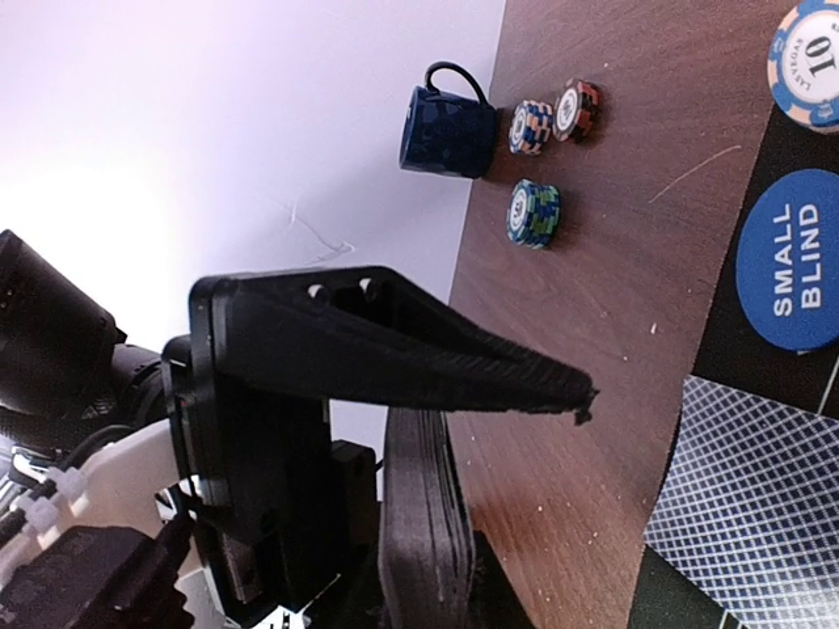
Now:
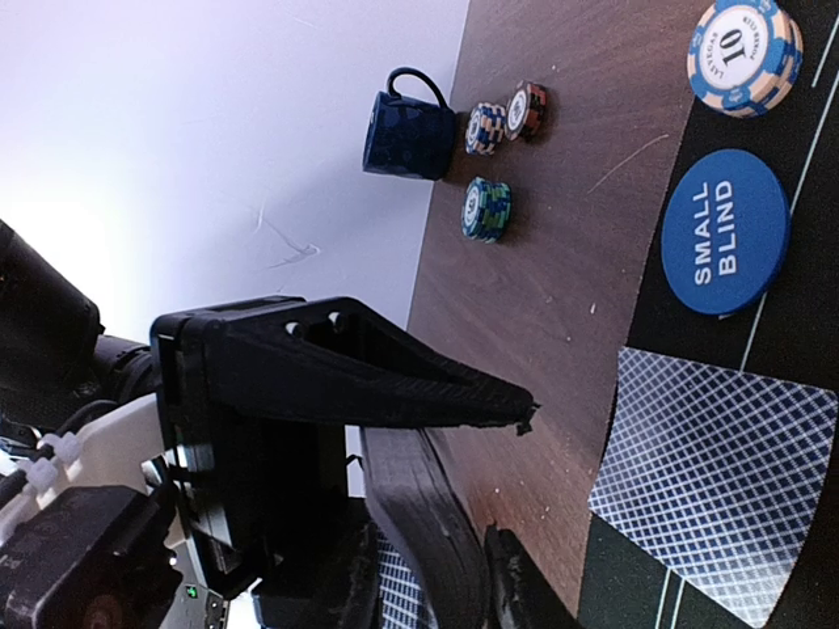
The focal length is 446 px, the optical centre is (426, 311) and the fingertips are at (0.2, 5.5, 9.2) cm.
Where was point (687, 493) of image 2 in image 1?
[752, 535]
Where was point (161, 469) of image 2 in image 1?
[177, 497]
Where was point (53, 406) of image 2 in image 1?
[64, 429]
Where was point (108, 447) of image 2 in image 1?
[118, 476]
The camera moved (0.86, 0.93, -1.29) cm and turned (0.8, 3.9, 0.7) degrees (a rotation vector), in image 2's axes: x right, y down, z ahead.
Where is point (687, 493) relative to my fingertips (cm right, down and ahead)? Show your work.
Match in image 1: (752, 535)
Lens distortion: too large to triangulate
Depth ≈ 10.6 cm
Right of the camera ≈ 7.6 cm
Down from the camera ≈ 5.3 cm
Offset = (right, down, depth) − fingertips = (7.6, 5.3, 10.6) − (0.2, 5.5, 9.2) = (7.4, -0.2, 1.4) cm
Between the fingers? no
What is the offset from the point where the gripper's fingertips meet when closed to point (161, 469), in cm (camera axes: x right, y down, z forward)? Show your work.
Match in image 1: (177, 497)
Lens distortion: too large to triangulate
Depth ≈ 11.5 cm
Right of the camera ≈ -8.2 cm
Down from the camera ≈ 4.9 cm
Offset = (right, down, depth) − fingertips = (-8.2, 4.9, 11.5) − (0.2, 5.5, 9.2) = (-8.4, -0.6, 2.3) cm
Between the fingers? no
